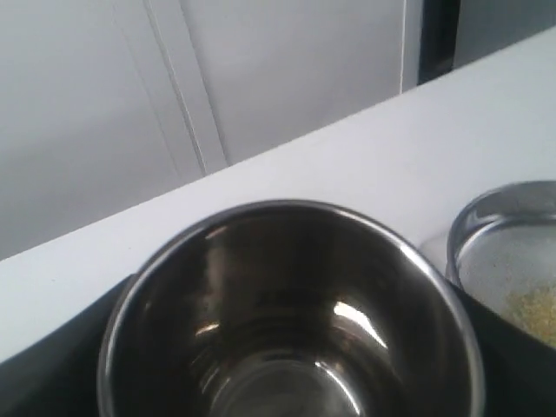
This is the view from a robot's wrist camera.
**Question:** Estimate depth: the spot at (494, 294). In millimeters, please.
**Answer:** Roughly 361 mm.

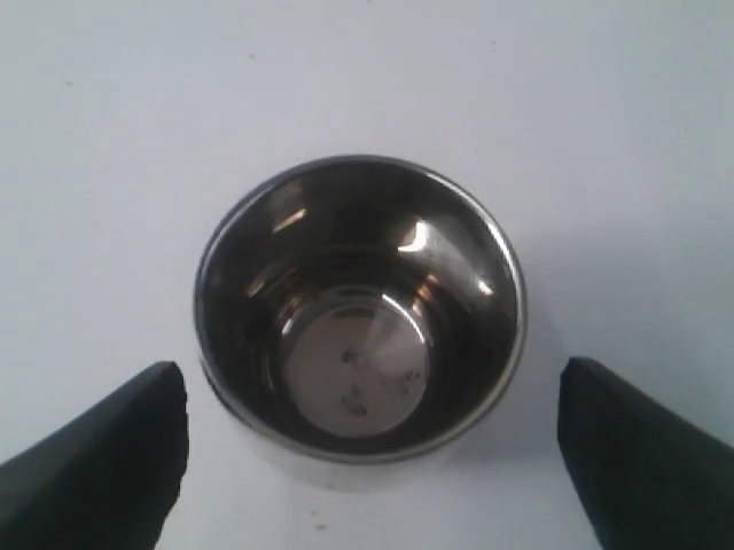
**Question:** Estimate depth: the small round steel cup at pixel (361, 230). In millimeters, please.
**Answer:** Roughly 155 mm.

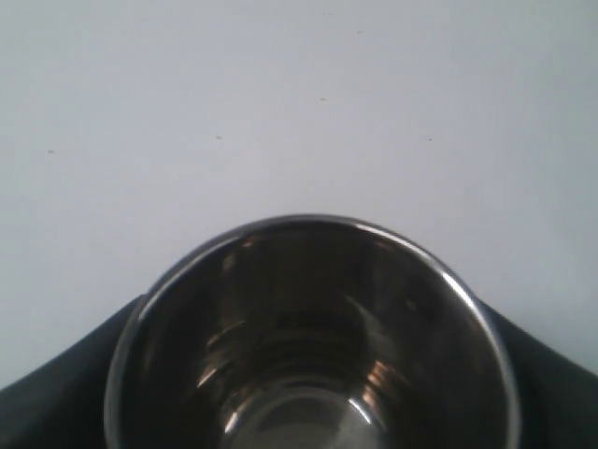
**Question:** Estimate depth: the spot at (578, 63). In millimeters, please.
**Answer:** Roughly 281 mm.

